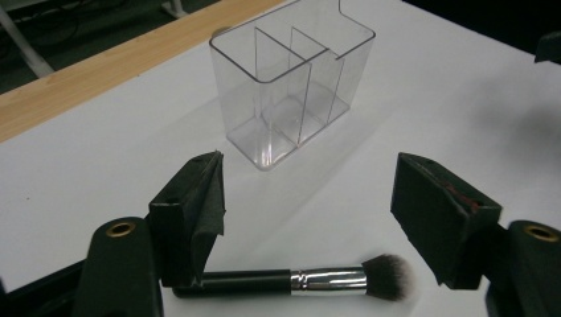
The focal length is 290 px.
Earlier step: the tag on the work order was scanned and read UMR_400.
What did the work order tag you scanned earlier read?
UMR_400
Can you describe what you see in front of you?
A makeup brush with a black handle and a shiny silver band lies on a white tabletop between my two dark gripper fingers. Behind it stands an empty clear plastic organizer with dividers. A wooden-looking table edge and a dark floor show in the upper left.
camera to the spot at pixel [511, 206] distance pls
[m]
0.250
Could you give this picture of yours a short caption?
Gripper poised over a makeup brush
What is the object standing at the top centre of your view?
A clear plastic divided organizer
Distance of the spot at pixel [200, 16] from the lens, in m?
0.435
